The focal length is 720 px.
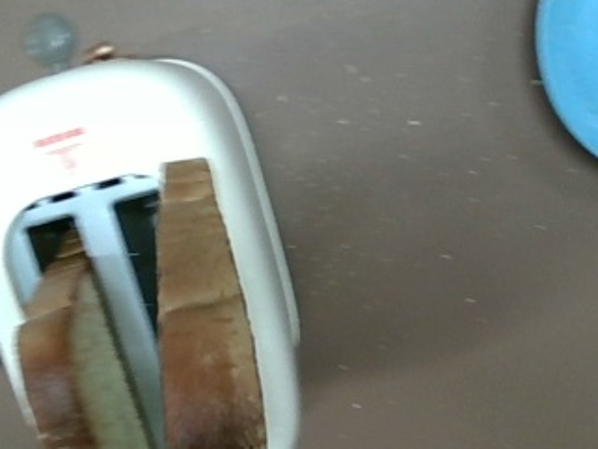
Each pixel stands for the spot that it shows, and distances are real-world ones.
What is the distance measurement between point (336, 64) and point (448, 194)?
0.11 meters

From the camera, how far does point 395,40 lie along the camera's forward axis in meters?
0.46

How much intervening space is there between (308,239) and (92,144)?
20.8 centimetres

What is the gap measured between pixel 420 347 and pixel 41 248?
27.9 cm

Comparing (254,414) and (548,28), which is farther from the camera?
(548,28)

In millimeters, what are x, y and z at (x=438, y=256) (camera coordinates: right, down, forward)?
(94, 21, 493)

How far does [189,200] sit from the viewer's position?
18.7cm

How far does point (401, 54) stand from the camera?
465mm

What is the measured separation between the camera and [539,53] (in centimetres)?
44.9

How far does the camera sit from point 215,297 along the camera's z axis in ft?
0.47

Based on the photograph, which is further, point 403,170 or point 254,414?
point 403,170

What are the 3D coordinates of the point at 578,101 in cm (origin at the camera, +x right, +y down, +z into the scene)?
(17.7, -7.8, 46.6)

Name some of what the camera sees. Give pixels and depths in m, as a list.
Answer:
- toaster (107,140): 0.307 m

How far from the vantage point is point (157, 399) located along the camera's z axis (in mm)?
337

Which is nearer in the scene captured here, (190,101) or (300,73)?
(190,101)

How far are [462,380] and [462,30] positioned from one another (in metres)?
0.24

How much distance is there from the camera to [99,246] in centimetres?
32.1

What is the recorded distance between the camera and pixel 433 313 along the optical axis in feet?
1.64
